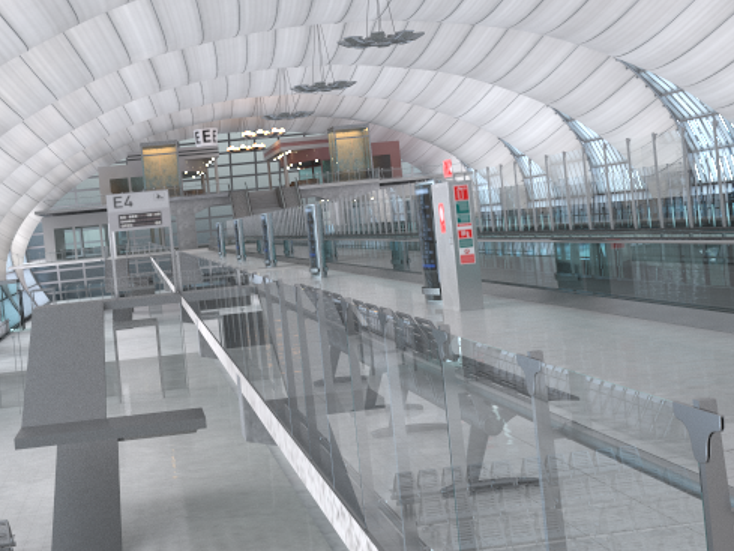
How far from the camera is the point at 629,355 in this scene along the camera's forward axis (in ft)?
39.2

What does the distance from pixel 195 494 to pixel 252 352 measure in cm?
2205

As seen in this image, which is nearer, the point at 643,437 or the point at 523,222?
the point at 643,437

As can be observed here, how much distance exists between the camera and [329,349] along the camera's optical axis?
6.77 m

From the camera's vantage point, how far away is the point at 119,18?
61.9m

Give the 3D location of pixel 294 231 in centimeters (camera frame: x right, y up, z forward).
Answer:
(-329, 199, 6047)

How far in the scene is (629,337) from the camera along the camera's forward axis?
13417 mm

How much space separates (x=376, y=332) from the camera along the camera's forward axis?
536 cm

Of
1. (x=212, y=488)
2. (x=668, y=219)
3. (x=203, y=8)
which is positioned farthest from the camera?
(x=203, y=8)

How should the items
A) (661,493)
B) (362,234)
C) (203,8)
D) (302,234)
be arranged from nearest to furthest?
(661,493) → (362,234) → (302,234) → (203,8)

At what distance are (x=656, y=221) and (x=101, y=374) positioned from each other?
13992mm

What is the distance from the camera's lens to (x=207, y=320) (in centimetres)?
1944

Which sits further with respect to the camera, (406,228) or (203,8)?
(203,8)

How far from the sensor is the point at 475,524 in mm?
4011

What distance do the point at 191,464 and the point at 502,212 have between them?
1481 cm

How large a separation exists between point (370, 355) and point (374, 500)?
2.29ft

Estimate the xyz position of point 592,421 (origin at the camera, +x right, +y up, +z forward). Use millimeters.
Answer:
(472, -305, 2851)

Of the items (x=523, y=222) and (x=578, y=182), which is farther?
(x=523, y=222)

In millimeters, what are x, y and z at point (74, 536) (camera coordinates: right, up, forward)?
(-6107, -5436, 27807)

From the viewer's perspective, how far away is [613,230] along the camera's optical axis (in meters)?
19.6

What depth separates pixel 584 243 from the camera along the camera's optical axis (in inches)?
674

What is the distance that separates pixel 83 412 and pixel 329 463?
806 inches

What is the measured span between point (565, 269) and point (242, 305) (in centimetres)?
680
